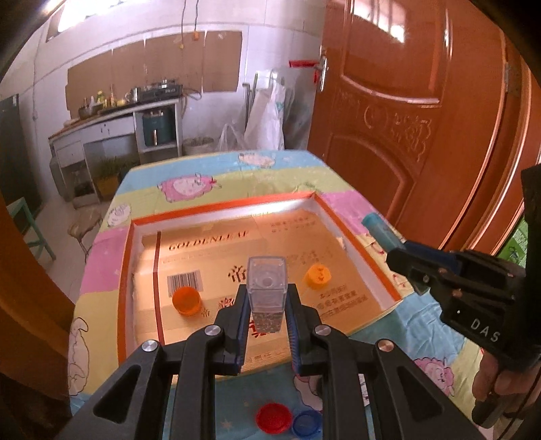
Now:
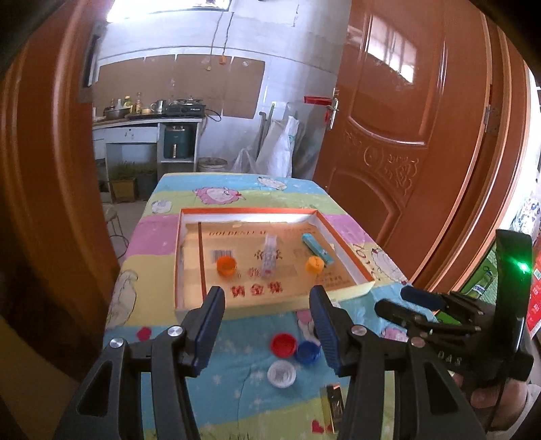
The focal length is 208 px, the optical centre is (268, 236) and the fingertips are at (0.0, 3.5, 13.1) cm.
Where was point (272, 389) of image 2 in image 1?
out of view
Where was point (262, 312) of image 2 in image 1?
[243, 371]
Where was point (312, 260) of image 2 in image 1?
[313, 272]
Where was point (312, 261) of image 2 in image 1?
[313, 273]
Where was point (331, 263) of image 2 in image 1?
[340, 271]
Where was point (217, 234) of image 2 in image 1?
[180, 247]
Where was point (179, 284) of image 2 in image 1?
[128, 335]
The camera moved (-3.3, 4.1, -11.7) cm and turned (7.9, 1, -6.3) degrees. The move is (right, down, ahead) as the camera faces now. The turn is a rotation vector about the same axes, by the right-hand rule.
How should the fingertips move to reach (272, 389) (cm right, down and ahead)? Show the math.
Match in image 1: out of view, so can't triangulate
Depth by eye ≈ 17.9 cm
Right of the camera ≈ 0.4 cm
Down from the camera ≈ 16.4 cm
From the fingertips = (right, down, depth) - fingertips = (0.4, 16.4, 17.9) - (0.0, 3.5, 13.1) = (0.4, 12.9, 4.8) cm
Between the fingers? no
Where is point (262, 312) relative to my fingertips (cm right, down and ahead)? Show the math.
Match in image 1: (243, 371)
Lens distortion: too large to triangulate
Depth by eye ≈ 24.9 cm
Right of the camera ≈ -0.7 cm
Down from the camera ≈ 9.5 cm
From the fingertips = (right, down, depth) - fingertips = (-0.7, 9.5, 24.9) - (0.0, 3.5, 13.1) = (-0.7, 6.0, 11.8) cm
Between the fingers? no
